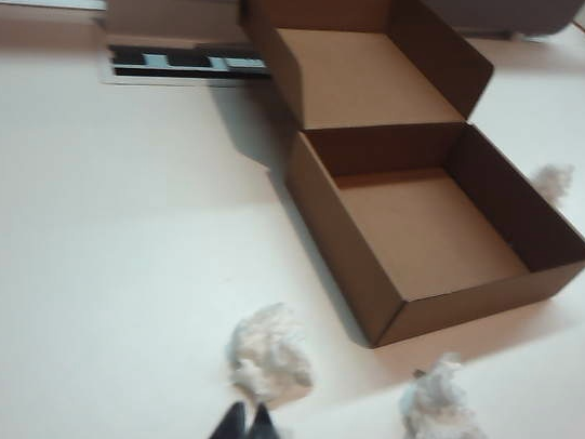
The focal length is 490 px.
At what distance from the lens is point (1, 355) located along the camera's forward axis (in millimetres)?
298

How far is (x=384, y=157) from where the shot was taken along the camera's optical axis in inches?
19.70

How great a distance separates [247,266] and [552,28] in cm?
79.0

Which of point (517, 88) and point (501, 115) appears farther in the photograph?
point (517, 88)

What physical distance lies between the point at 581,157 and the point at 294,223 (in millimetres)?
443

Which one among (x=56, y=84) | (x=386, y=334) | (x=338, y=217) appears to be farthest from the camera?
(x=56, y=84)

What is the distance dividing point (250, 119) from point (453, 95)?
0.219 m

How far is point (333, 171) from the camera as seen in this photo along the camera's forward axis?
48.5 centimetres

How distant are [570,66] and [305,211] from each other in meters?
0.692

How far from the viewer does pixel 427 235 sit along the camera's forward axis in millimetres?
465

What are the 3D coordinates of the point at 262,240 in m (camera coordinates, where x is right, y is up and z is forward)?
(-0.025, -0.018, 0.412)

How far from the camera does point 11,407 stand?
279 mm

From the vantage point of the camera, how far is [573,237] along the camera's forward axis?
422mm

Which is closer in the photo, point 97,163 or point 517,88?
point 97,163

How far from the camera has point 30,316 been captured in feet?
1.046

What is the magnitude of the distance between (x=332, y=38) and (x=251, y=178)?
8.76 inches

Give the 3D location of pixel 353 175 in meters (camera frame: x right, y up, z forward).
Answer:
(0.062, 0.045, 0.500)

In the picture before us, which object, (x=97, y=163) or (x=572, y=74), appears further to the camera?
(x=572, y=74)

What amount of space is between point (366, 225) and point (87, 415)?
273 millimetres

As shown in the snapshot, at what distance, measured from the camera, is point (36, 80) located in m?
0.482

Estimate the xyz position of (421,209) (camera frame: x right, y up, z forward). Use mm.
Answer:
(128, 10, 489)

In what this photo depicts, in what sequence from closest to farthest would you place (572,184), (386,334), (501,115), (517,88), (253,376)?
(253,376) → (386,334) → (572,184) → (501,115) → (517,88)

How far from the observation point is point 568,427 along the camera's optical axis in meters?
0.359
